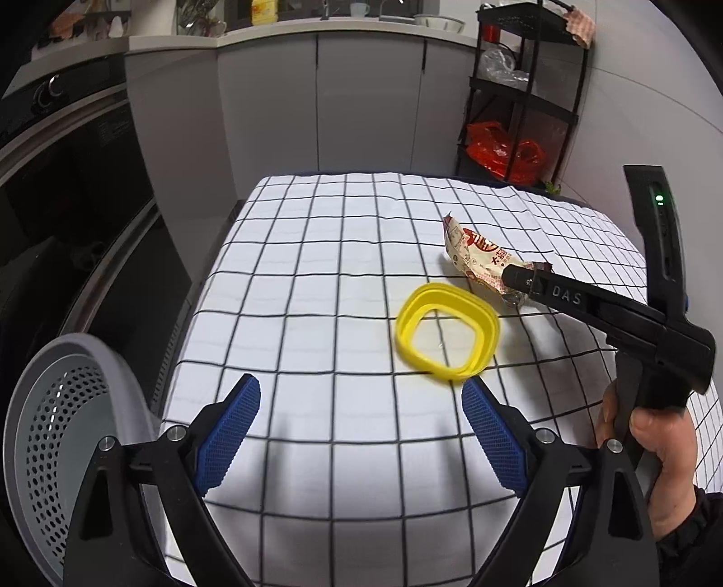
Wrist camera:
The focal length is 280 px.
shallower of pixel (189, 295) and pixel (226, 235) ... pixel (189, 295)
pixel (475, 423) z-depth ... 9.4cm
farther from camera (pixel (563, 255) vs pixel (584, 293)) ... pixel (563, 255)
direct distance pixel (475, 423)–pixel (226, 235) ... 104.7cm
